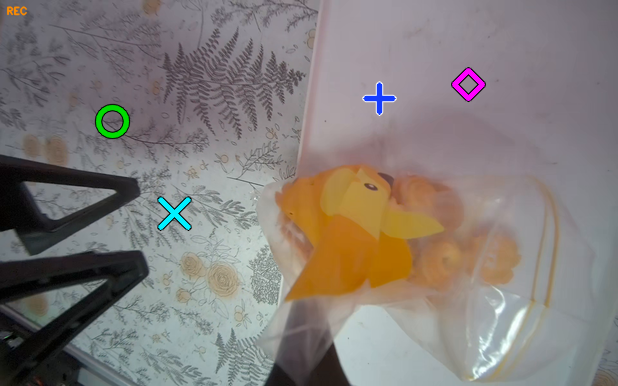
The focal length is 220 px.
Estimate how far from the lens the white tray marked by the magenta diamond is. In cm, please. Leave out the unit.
18.6
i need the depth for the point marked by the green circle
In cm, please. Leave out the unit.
25.5
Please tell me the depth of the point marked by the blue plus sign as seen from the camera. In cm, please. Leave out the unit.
20.0
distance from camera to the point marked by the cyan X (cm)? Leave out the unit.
25.1
